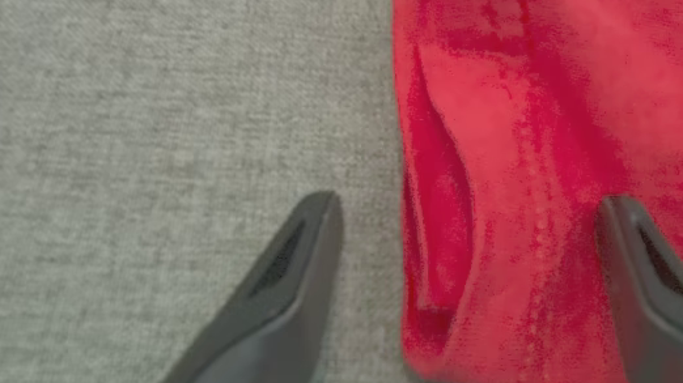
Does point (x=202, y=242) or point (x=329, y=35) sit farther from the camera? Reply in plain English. Comparing point (x=329, y=35) and point (x=202, y=242), the more distant object is point (x=329, y=35).
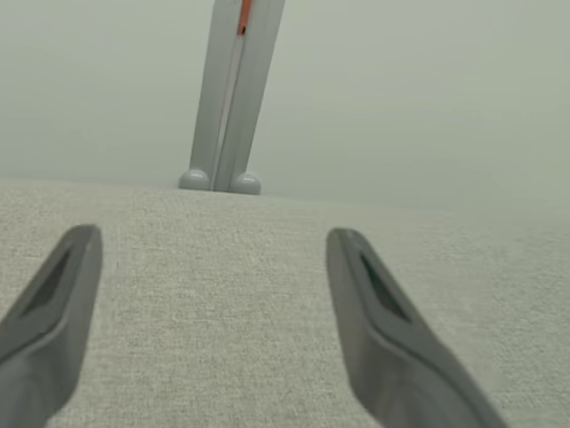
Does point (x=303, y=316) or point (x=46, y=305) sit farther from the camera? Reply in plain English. Comparing point (x=46, y=305) and point (x=303, y=316), the more distant object is point (x=303, y=316).
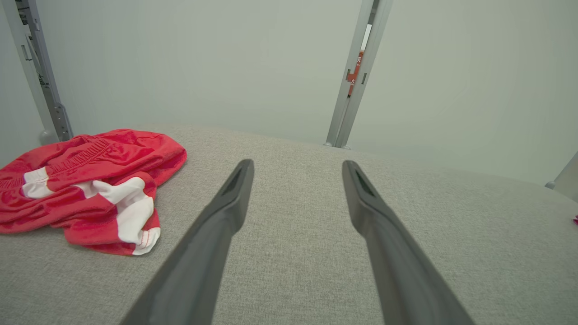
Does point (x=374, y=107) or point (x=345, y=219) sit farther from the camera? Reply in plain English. Comparing point (x=345, y=219) and point (x=374, y=107), the more distant object is point (x=374, y=107).
